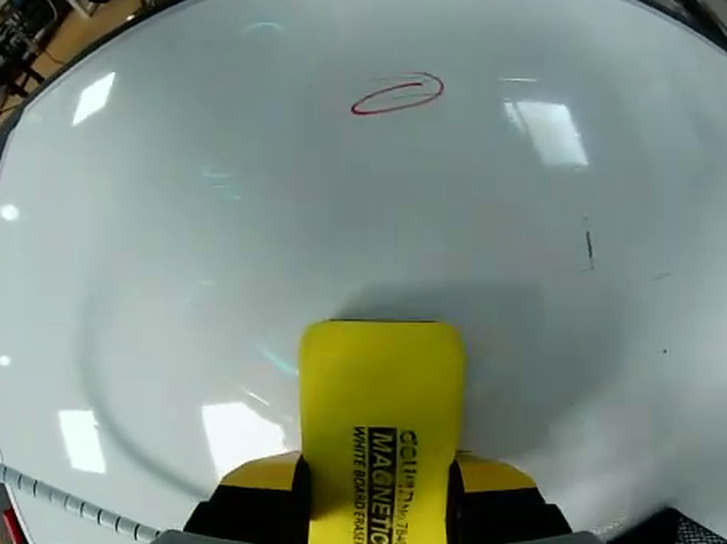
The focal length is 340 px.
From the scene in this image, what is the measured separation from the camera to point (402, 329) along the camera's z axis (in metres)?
0.091

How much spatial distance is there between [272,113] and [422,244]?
93mm

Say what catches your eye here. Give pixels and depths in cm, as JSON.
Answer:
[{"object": "small dark stroke", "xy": [589, 247], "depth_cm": 12.2}, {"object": "yellow whiteboard eraser", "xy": [384, 450], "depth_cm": 8.4}]

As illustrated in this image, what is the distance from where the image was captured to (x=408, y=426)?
0.085 meters

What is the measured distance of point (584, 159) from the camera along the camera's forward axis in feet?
0.424

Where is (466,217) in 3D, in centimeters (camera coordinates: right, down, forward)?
(4.0, -2.2, 12.8)

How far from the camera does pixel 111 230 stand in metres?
0.140

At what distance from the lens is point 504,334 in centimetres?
11.9

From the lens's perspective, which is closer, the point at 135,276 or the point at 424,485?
the point at 424,485

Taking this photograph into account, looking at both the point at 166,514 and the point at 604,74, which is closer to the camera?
the point at 166,514

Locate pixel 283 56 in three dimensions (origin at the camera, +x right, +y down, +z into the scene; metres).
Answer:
(-0.043, -0.115, 0.150)

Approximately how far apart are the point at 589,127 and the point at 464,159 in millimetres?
77

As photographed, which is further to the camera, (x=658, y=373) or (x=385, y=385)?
(x=658, y=373)

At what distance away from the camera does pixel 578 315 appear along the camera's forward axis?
0.117m

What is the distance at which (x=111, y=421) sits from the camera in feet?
0.403

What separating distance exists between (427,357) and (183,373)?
0.102 m

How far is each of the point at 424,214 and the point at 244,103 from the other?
0.104 m

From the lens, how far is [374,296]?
125 millimetres
